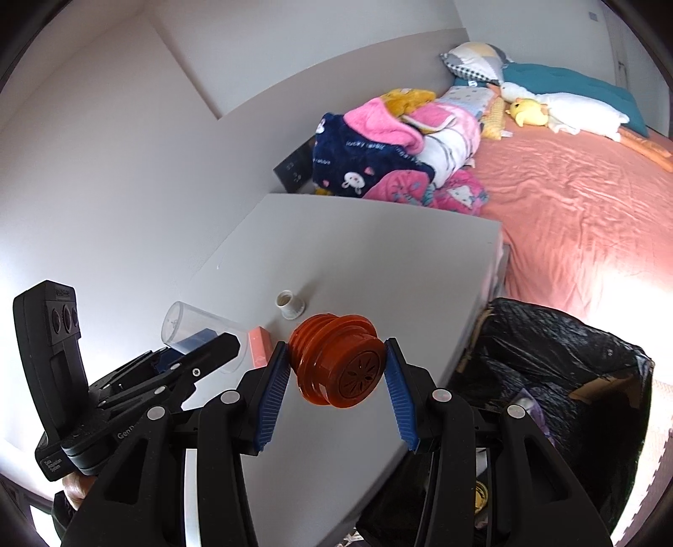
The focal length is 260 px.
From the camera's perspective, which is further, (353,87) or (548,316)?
(353,87)

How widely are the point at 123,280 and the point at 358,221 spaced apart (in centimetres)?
45.0

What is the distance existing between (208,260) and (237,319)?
0.713 feet

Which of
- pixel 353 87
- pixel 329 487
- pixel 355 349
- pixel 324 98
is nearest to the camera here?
pixel 355 349

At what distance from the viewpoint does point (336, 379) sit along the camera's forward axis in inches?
3.90

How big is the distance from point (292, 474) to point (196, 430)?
0.199 meters

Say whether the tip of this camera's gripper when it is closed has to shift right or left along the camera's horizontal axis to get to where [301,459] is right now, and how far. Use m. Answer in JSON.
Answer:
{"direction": "left", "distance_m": 0.035}

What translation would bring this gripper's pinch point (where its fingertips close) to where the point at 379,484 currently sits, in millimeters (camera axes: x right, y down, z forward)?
(37, 143, 47)

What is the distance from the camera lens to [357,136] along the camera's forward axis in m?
0.486

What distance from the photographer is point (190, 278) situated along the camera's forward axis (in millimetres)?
486

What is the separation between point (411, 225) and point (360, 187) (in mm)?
241

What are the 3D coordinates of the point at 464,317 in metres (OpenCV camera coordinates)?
(0.124, 0.033, 0.229)

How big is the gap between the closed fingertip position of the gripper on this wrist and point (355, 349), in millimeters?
30

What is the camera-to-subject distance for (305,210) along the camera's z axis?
1.483 feet

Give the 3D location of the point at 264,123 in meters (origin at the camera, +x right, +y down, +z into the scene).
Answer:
(-0.166, -0.367, 0.494)

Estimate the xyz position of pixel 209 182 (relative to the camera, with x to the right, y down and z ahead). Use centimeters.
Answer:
(-26.2, -20.6, 45.4)

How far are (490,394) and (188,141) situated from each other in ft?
2.460

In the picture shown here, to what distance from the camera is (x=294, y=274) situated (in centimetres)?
36.3

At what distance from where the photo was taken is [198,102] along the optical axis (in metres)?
0.365

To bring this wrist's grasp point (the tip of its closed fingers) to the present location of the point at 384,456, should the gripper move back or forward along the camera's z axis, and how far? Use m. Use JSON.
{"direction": "forward", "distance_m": 0.055}

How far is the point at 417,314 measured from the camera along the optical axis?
0.830ft

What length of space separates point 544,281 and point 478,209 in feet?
0.947

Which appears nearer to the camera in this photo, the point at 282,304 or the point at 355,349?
the point at 355,349

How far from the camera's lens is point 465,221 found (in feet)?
0.961

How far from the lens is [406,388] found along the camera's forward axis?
81 millimetres

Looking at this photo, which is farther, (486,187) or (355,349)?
(486,187)

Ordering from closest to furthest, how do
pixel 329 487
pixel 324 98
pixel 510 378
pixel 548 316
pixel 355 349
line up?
pixel 355 349, pixel 329 487, pixel 548 316, pixel 510 378, pixel 324 98
